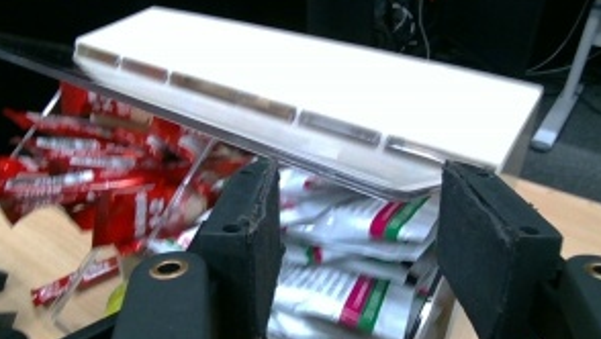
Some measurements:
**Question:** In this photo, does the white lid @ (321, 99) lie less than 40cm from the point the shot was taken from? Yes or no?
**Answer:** yes

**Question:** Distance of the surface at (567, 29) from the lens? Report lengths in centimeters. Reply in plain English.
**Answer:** About 174.7cm.

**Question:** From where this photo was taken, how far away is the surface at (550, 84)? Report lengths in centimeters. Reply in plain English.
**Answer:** Around 178.3cm.

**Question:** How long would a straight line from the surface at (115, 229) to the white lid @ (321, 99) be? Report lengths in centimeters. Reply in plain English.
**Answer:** Around 11.2cm.

